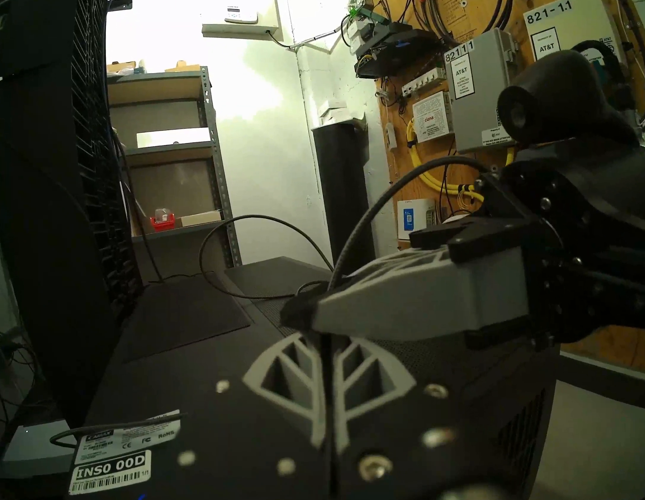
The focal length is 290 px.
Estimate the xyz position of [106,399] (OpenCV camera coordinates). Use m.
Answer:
(-0.172, 0.118, 0.200)

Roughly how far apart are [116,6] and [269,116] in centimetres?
109.8

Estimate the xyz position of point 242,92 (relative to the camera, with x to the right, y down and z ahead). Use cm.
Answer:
(-48.2, -94.5, 166.0)

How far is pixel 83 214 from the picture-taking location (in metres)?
0.360

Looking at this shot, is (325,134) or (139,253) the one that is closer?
(139,253)

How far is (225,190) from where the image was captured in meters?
1.395

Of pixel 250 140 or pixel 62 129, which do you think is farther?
pixel 250 140

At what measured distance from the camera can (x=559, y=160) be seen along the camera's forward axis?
0.093 m

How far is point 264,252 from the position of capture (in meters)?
1.777

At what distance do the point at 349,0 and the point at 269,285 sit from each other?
6.115 feet

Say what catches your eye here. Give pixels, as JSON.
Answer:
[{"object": "cable", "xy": [364, 220]}]

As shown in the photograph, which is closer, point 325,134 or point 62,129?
point 62,129

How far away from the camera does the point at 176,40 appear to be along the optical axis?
1456 millimetres

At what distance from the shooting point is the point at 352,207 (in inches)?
69.53

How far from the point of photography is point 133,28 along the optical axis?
1337 millimetres

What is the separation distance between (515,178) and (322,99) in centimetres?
196.0

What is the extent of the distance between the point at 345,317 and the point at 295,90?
2015 mm

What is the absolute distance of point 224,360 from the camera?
249 mm
